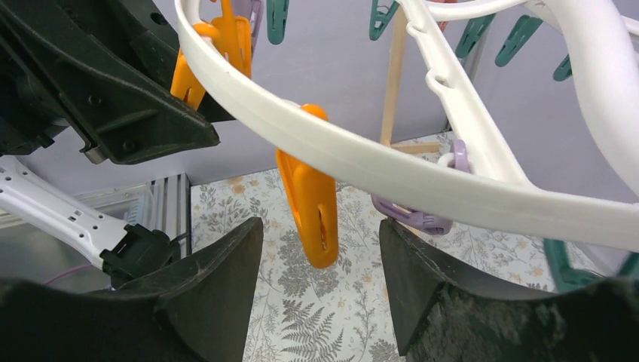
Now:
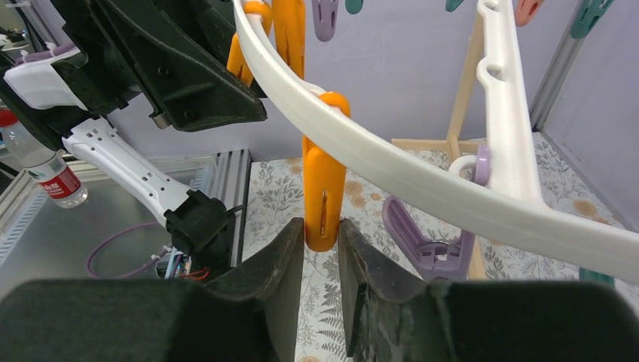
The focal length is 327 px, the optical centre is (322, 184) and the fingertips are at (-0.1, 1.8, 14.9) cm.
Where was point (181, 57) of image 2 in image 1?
[116, 83]
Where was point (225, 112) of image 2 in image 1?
[171, 140]
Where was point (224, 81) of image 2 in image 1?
[168, 107]
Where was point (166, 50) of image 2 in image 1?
[97, 77]
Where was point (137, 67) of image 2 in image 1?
[62, 97]
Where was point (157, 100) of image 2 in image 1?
[89, 133]
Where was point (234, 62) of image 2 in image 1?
[179, 86]
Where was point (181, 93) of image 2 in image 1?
[118, 122]
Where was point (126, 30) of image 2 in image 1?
[47, 56]
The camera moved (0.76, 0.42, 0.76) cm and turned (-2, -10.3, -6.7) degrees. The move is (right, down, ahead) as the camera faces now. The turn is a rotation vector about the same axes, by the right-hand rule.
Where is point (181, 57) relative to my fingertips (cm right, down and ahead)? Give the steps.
In image 1: (116, 83)
Lens distortion: small
With the camera's turn undone = (116, 83) rotated by (2, 10.3, 6.7) degrees = (201, 61)
Parallax in x = 201 - 181 = 20 px
Pixels from centre = 201 - 322 = -121 px
Depth = (focal length * move right - pixels from centre * move ahead) / parallax = (327 * 0.76 - (-121) * 0.76) / 20 = (248.52 - (-91.96)) / 20 = 340.48 / 20 = 17.0 cm
Right of the camera = (x - centre x) * depth / focal length = (181 - 322) * 17.0 / 327 = -7.3 cm
Down from the camera = (y - centre y) * depth / focal length = (57 - 184) * 17.0 / 327 = -6.6 cm
From the fingertips = (right, down, depth) - fingertips = (-7.3, -6.6, 17.0) - (-0.1, 1.8, 14.9) = (-7.2, -8.4, 2.1) cm
Between the fingers? no
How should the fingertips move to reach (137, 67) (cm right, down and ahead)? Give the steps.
In image 1: (62, 97)
Lens distortion: small
With the camera's turn undone = (62, 97) rotated by (2, 10.3, 6.7) degrees = (155, 71)
Parallax in x = 155 - 137 = 18 px
Pixels from centre = 155 - 322 = -167 px
Depth = (focal length * move right - pixels from centre * move ahead) / parallax = (327 * 0.76 - (-167) * 0.76) / 18 = (248.52 - (-126.92)) / 18 = 375.44 / 18 = 20.9 cm
Right of the camera ≈ -12.0 cm
Down from the camera ≈ -7.6 cm
From the fingertips = (right, down, depth) - fingertips = (-12.0, -7.6, 20.9) - (-0.1, 1.8, 14.9) = (-11.9, -9.4, 6.0) cm
Between the fingers? no
